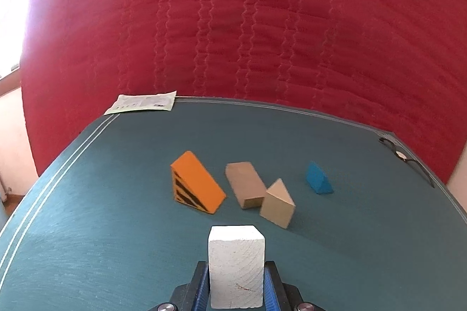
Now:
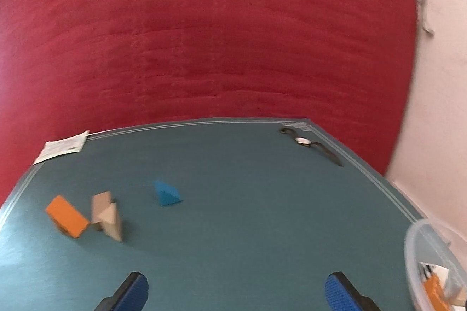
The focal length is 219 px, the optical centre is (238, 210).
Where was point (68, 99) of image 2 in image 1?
[156, 52]
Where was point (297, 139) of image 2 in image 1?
[397, 152]
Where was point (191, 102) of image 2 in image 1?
[295, 89]
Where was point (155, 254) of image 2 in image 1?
[332, 250]
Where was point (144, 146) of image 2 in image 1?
[258, 122]
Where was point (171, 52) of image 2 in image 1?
[285, 33]
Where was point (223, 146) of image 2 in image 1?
[341, 143]
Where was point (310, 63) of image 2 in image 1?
[405, 81]
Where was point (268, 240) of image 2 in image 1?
[414, 247]
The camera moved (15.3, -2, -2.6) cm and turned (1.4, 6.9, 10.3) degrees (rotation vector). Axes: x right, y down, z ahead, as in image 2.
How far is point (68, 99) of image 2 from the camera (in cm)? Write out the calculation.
Match in image 1: (156, 52)
Lens distortion: too large to triangulate
Estimated depth: about 39.3 cm
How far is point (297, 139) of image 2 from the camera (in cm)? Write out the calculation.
Match in image 1: (397, 152)
Lens distortion: too large to triangulate
Estimated depth: about 45.5 cm
